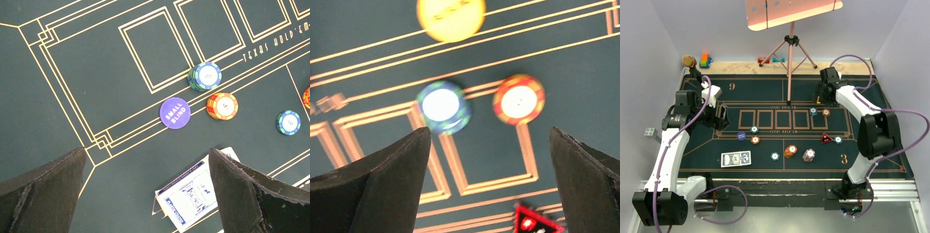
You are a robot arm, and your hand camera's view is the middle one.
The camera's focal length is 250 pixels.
How far forward, along the gripper's axis, is the yellow disc seen at <451, 8> from the tips of the jaws? No need to be exact. Tell me briefly. Close to 4 inches.
Still short of the teal chip seen at <443, 106> after the jaws advance 2 inches straight ahead? yes
From the jaws, how far left or right is the red-black triangular marker seen at <536, 222>? No need to be exact. Tell me briefly. My estimate is 2 inches right.
Looking at the image, how far left or right of the fingertips is the orange chip seen at <519, 99>? No need to be exact. Tell me briefly. It's 1 inch right.
